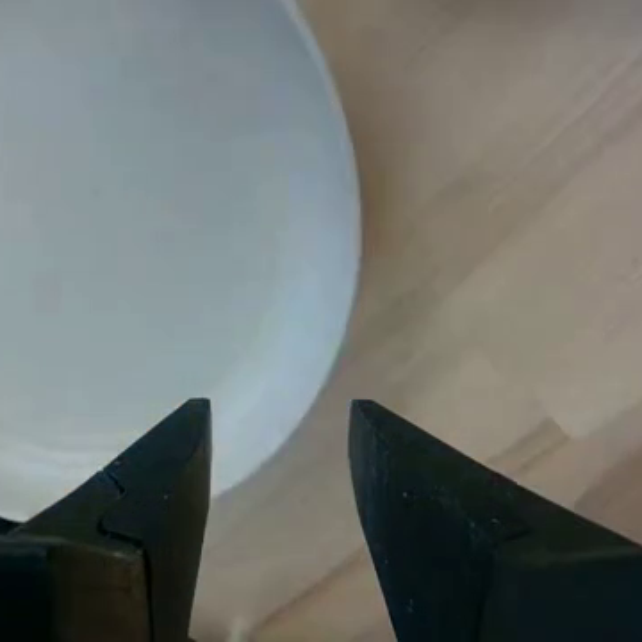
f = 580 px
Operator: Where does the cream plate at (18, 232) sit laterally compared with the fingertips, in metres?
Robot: 0.083 metres left
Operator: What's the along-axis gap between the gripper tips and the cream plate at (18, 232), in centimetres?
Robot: approximately 9.5 centimetres
